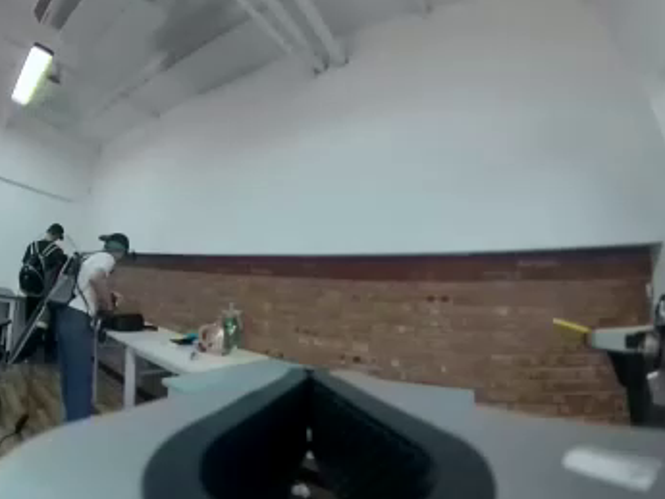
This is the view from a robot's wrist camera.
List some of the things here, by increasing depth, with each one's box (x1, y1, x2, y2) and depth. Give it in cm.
green bottle: [222, 302, 243, 355]; 188.4 cm
black bag: [104, 312, 145, 331]; 200.4 cm

